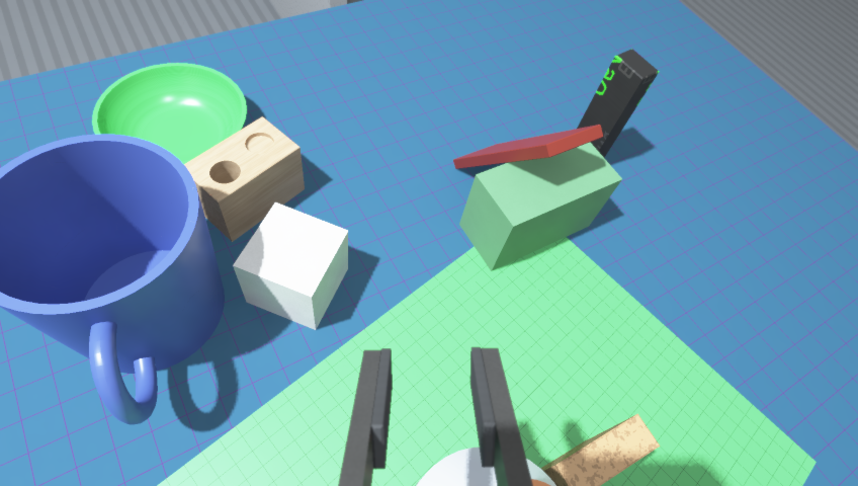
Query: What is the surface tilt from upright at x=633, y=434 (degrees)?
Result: 90 degrees
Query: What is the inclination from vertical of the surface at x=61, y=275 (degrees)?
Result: 4 degrees
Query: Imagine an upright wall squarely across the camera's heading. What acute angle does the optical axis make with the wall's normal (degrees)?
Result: 57 degrees
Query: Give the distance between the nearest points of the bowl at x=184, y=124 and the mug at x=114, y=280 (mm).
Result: 42 mm
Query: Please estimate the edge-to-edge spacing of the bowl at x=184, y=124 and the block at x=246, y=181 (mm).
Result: 9 mm
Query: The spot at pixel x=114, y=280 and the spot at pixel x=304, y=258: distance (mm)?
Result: 124 mm
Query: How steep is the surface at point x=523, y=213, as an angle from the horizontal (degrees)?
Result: 0 degrees
